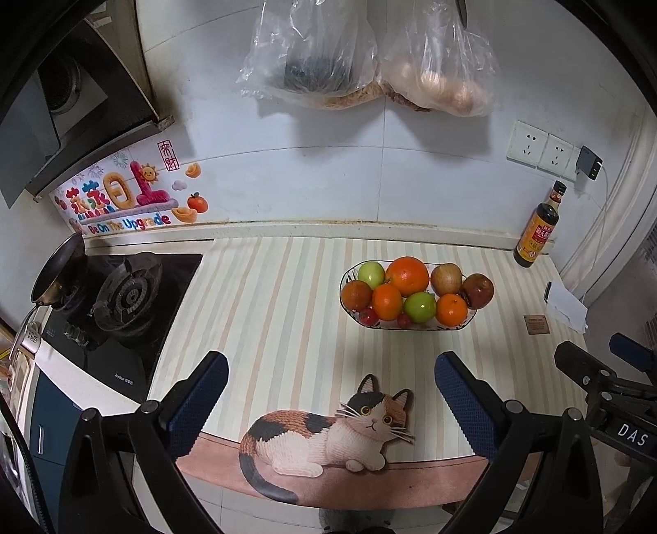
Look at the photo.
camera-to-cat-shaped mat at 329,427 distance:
33.4 centimetres
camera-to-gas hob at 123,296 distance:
48.3 centimetres
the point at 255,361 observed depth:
40.8 centimetres
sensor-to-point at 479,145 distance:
36.3 centimetres
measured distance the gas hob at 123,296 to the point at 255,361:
41.6 centimetres
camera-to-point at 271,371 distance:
39.6 centimetres
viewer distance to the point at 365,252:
55.1 centimetres
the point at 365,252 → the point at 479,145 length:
33.8 centimetres
